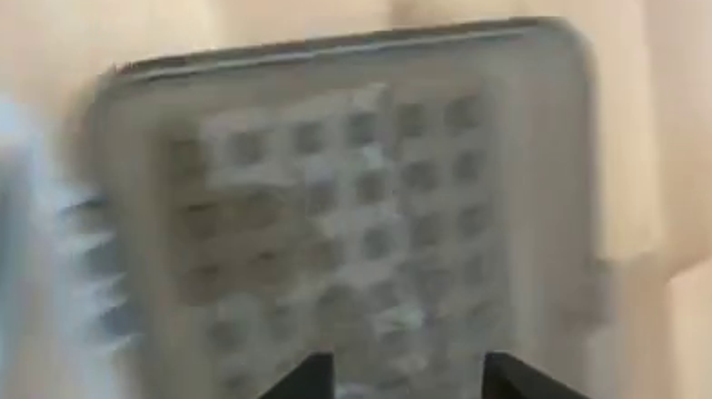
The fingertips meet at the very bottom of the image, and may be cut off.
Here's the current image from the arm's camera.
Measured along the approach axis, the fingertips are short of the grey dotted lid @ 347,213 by 3 in.
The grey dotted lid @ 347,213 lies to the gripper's left.
